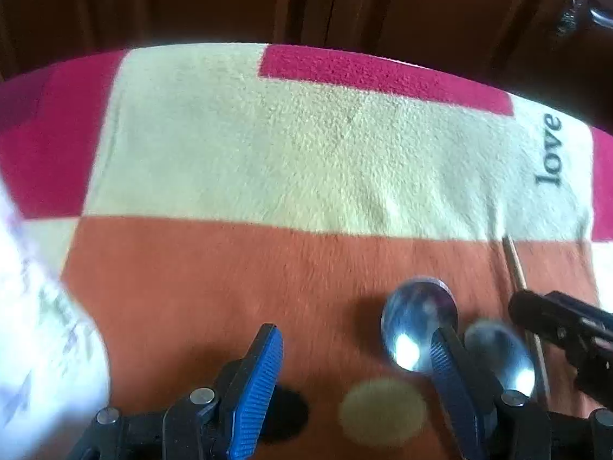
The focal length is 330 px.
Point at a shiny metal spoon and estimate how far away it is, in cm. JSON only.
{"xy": [421, 304], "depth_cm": 14.6}
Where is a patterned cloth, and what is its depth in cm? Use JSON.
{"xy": [204, 194], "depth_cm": 16.0}
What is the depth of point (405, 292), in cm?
14.6
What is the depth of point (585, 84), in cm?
54.1
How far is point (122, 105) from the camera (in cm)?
14.6
